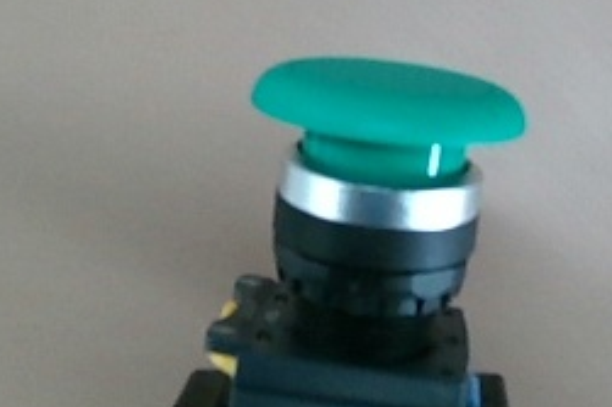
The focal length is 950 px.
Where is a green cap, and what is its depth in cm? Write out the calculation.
Pixel: (393, 125)
Opposite edges: (258, 106), (507, 139)
Apparent span = √((507 − 258)² + (139 − 106)²) = 251 px
Actual span ≈ 3.5 cm
Depth = focal length × actual span / apparent span = 950 × 3.5 / 251 = 13.2 cm
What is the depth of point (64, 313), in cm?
33.3
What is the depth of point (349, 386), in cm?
12.2
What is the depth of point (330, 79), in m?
0.131
